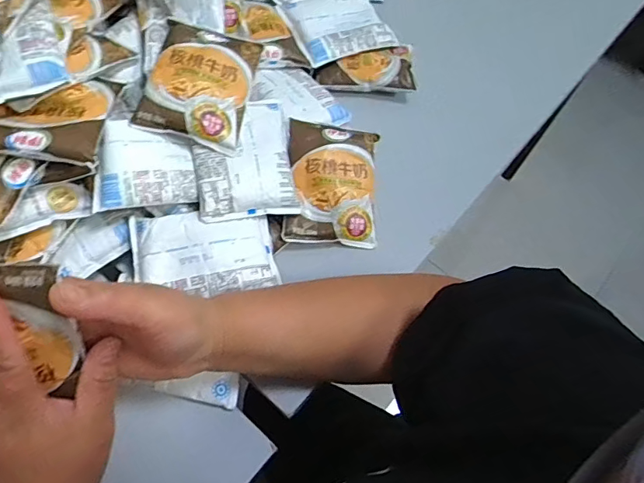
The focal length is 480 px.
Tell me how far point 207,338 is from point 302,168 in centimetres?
21.5

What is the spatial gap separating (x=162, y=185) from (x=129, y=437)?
216 millimetres

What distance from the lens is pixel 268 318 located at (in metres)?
0.358

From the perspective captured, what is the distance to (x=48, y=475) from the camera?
0.992 ft

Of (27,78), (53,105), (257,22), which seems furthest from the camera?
(257,22)

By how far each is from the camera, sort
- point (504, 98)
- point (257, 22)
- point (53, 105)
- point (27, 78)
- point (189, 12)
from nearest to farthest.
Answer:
1. point (27, 78)
2. point (53, 105)
3. point (189, 12)
4. point (257, 22)
5. point (504, 98)

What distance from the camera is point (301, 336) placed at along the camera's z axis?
36.8 centimetres

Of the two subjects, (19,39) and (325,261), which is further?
(325,261)

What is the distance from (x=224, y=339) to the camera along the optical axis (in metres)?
0.343

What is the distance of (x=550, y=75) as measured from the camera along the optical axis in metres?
0.972

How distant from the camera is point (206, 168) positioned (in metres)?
0.449

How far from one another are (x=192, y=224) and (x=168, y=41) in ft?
0.593

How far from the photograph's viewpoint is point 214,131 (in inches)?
17.56

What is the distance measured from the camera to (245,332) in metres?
0.350

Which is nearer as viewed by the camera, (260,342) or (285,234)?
(260,342)

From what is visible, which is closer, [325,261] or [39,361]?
[39,361]

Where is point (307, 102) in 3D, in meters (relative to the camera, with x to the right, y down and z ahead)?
(-0.016, -0.149, 0.516)

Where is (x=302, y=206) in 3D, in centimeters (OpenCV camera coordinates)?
(-1.9, -3.4, 47.3)

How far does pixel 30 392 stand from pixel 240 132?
0.280 metres

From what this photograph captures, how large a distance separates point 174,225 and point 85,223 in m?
0.089

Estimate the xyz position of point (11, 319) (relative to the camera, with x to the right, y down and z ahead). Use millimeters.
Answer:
(-194, 49, 298)

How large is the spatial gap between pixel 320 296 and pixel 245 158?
0.160m

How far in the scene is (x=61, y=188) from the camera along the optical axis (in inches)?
16.77
